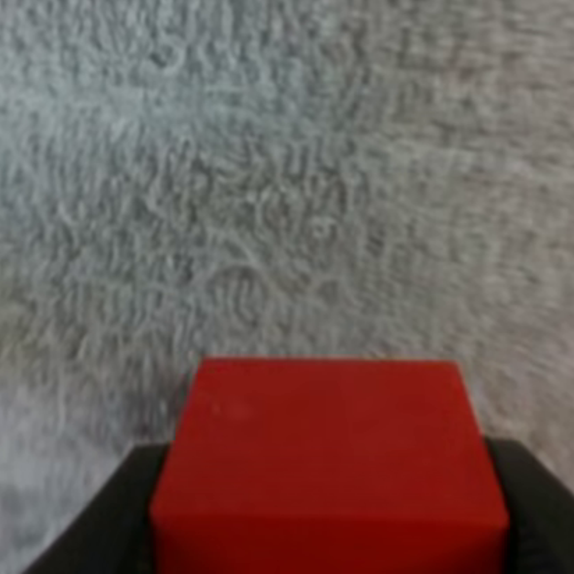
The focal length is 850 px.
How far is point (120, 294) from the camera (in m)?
0.14
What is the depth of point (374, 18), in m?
0.12
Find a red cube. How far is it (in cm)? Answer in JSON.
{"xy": [309, 466], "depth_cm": 9.4}
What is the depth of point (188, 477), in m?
0.09
